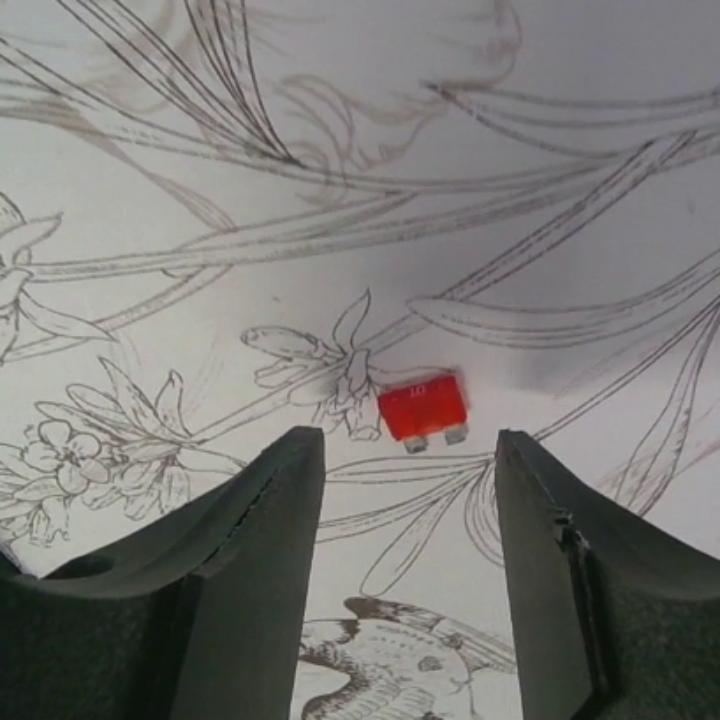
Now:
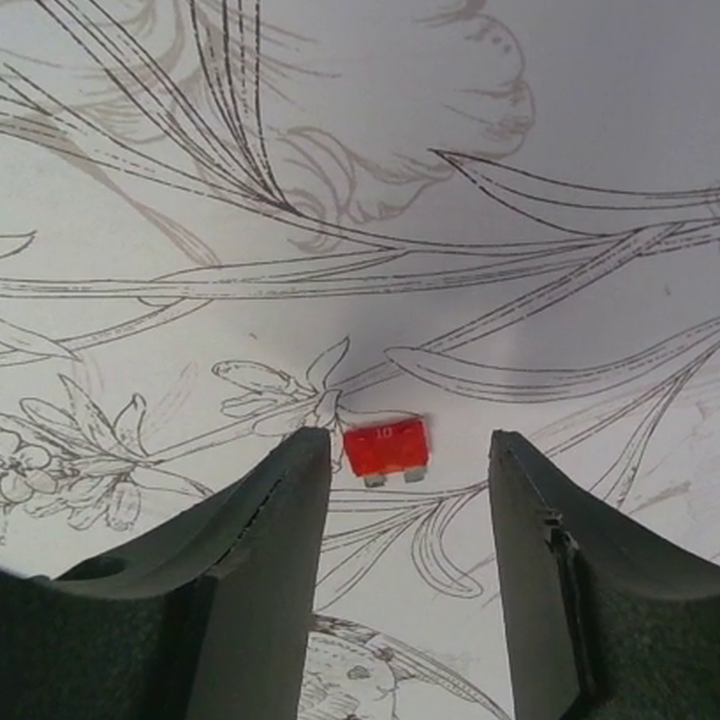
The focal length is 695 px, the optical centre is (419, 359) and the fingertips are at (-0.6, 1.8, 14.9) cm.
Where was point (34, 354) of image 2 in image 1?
[74, 338]
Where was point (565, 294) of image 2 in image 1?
[583, 223]
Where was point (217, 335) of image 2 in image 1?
[242, 301]
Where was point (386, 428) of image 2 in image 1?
[419, 387]
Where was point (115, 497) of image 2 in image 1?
[165, 482]
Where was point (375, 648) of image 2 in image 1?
[443, 635]
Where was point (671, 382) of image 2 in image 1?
[712, 310]
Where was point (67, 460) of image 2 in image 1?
[116, 446]
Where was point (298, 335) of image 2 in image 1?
[319, 294]
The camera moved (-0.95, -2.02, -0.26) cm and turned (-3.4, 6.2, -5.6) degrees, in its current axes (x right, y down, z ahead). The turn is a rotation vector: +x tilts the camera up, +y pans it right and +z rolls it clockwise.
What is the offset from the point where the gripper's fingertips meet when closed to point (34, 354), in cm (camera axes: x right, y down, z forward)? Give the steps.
Same point in image 1: (74, 338)
Lens distortion: small
With the camera's turn undone = (74, 338) rotated by (3.4, -6.2, 5.6) degrees = (-21, 254)
Shift in y = 254 - 354 = -100 px
Pixels from centre = 254 - 359 = -105 px
Depth = (focal length * move down - pixels from centre * move ahead) / shift = (695 * (-2.02) - (-105) * (-0.26)) / (-100) = (-1403.9 - 27.3) / (-100) = -1431.2 / (-100) = 14.3 cm
Right of the camera = (x - centre x) * depth / focal length = (34 - 419) * 14.3 / 695 = -7.9 cm
Down from the camera = (y - centre y) * depth / focal length = (354 - 359) * 14.3 / 695 = -0.1 cm
Offset = (right, down, depth) - fingertips = (-7.9, -0.1, 14.3) - (-0.6, 1.8, 14.9) = (-7.3, -1.9, -0.6) cm
Would closing now pinch that exact spot? no
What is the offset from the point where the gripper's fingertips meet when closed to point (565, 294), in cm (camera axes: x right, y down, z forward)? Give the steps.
Same point in image 1: (583, 223)
Lens distortion: small
With the camera's turn undone = (583, 223) rotated by (3.4, -6.2, 5.6) degrees = (521, 196)
Shift in y = 196 - 294 = -98 px
Pixels from centre = 196 - 359 = -163 px
Depth = (focal length * move down - pixels from centre * move ahead) / shift = (695 * (-2.02) - (-163) * (-0.26)) / (-98) = (-1403.9 - 42.38) / (-98) = -1446.28 / (-98) = 14.8 cm
Right of the camera = (x - centre x) * depth / focal length = (565 - 419) * 14.8 / 695 = 3.1 cm
Down from the camera = (y - centre y) * depth / focal length = (294 - 359) * 14.8 / 695 = -1.4 cm
Offset = (right, down, depth) - fingertips = (3.1, -1.4, 14.8) - (-0.6, 1.8, 14.9) = (3.7, -3.2, -0.1) cm
Would closing now pinch that exact spot? no
